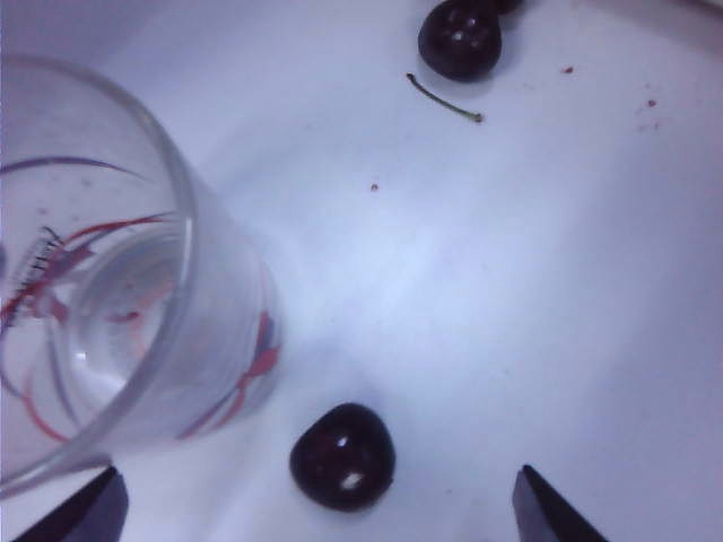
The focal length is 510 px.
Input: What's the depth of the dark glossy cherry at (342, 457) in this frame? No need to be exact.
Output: 14 centimetres
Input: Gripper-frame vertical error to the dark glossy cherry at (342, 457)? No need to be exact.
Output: down 4 centimetres
